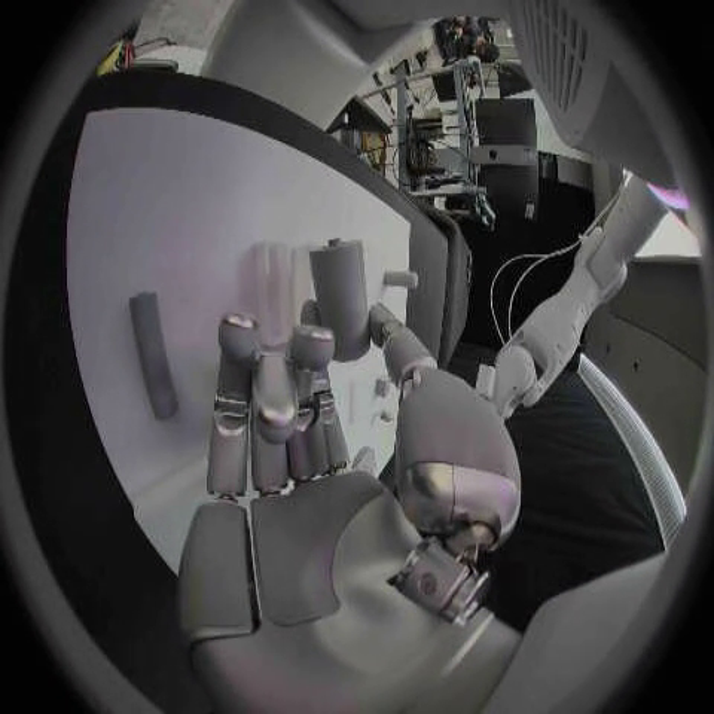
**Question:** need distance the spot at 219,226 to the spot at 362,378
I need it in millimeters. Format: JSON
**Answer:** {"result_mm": 200}

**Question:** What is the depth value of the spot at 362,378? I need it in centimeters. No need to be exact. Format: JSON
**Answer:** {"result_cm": 25}

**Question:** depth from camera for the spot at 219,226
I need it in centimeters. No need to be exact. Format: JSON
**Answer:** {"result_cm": 9}

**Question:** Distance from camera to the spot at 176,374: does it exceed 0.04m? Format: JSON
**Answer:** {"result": true}

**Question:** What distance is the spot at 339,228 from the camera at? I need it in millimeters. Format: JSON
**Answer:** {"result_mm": 176}

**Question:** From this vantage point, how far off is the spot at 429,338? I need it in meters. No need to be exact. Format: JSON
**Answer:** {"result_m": 0.53}

